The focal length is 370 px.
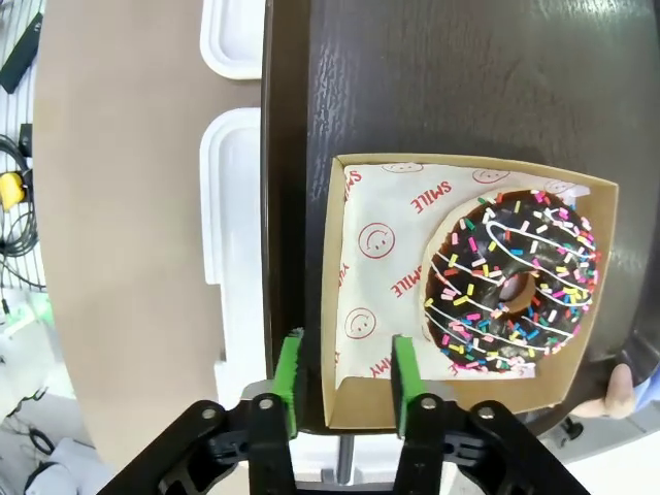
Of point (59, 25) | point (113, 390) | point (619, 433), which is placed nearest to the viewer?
point (59, 25)

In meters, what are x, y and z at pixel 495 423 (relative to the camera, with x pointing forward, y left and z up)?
(0.093, -0.047, -0.048)

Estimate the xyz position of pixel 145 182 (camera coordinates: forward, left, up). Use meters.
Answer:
(0.381, 0.208, 0.084)

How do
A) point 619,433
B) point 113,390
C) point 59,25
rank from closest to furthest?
point 59,25, point 113,390, point 619,433

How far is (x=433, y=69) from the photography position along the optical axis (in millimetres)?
183

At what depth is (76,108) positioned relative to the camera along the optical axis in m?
0.350

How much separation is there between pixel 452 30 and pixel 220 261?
310 mm

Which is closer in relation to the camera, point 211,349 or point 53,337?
point 211,349

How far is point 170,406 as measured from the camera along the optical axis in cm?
46.9

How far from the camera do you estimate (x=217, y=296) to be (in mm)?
422

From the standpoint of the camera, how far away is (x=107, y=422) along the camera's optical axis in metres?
0.477

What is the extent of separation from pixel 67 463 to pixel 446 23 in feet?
7.751

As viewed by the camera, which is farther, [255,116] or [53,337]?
[53,337]

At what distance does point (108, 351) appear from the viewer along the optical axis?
1.444 feet

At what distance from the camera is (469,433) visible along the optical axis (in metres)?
0.096

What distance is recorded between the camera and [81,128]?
0.358 m

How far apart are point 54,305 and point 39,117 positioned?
0.255 m

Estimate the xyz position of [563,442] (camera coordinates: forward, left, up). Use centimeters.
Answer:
(56.7, -45.2, -36.3)

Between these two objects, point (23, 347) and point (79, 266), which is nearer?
point (79, 266)

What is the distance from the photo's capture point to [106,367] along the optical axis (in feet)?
1.469

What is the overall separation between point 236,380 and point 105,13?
48.2cm

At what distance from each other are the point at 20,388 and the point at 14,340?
0.282 ft

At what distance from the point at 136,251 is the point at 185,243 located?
0.065 m
